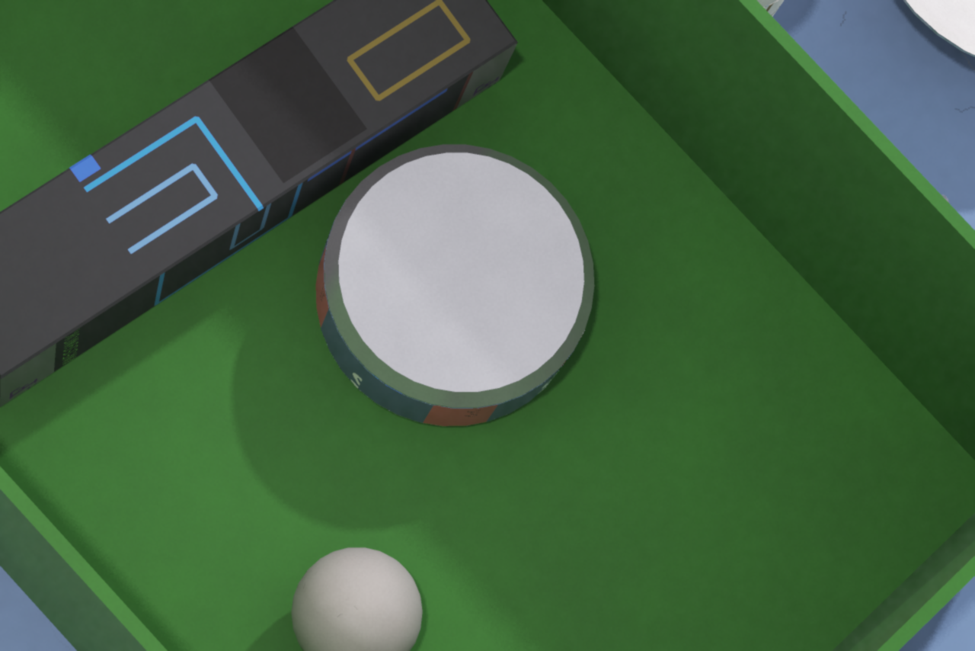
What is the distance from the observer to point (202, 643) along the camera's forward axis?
96.0 cm

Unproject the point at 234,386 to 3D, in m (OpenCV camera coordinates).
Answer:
(-0.080, 0.019, 0.981)

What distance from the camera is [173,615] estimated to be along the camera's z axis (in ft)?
3.15

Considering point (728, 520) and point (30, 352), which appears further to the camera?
point (728, 520)

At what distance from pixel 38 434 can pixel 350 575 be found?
11.2 centimetres

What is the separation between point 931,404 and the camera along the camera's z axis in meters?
1.01

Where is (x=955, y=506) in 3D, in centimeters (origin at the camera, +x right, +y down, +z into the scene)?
(15.1, 5.9, 100.8)

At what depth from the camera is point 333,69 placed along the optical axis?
38.21 inches

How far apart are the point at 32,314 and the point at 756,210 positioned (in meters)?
0.24

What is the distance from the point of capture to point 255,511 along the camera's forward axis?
38.29 inches

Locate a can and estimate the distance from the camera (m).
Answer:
(454, 285), 0.964 m

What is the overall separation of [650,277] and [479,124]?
75 millimetres

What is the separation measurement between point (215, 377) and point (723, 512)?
0.17 metres

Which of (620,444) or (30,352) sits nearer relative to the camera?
(30,352)

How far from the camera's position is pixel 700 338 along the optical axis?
1.01 m

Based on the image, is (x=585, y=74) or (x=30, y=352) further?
(x=585, y=74)

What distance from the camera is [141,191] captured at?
37.46 inches

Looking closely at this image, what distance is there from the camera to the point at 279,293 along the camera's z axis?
0.99 metres
